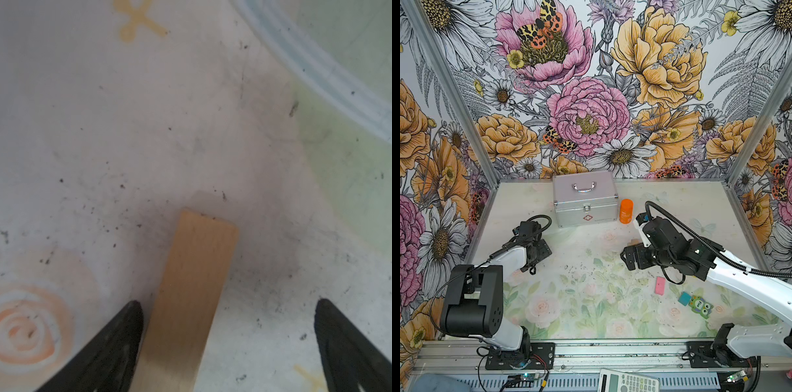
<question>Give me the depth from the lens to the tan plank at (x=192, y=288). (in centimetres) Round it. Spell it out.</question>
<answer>nine centimetres</answer>
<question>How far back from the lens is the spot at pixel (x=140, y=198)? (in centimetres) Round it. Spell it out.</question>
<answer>ten centimetres</answer>
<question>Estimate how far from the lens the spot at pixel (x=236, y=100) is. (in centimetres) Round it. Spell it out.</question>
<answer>ten centimetres</answer>
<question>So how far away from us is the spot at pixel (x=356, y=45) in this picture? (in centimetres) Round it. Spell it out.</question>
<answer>ten centimetres</answer>
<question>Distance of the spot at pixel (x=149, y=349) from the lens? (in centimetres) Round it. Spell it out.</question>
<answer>nine centimetres</answer>
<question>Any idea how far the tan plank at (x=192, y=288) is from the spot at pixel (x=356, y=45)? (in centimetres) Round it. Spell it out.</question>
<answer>fourteen centimetres</answer>
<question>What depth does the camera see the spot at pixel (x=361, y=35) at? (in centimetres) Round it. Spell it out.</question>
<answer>ten centimetres</answer>
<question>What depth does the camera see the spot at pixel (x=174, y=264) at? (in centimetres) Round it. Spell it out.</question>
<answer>nine centimetres</answer>
